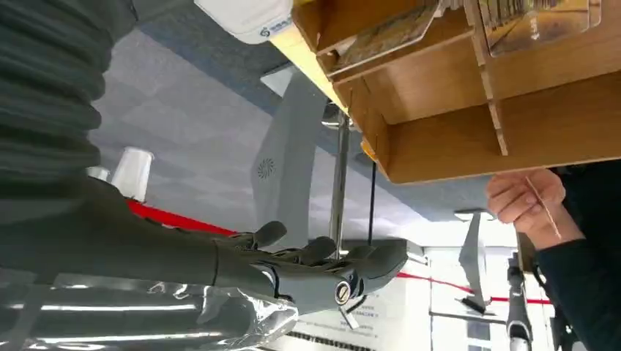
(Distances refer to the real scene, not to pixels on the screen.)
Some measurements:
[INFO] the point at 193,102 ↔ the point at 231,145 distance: 0.55 metres.
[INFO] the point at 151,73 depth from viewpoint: 1.69 metres.
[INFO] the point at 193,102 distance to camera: 1.88 metres.
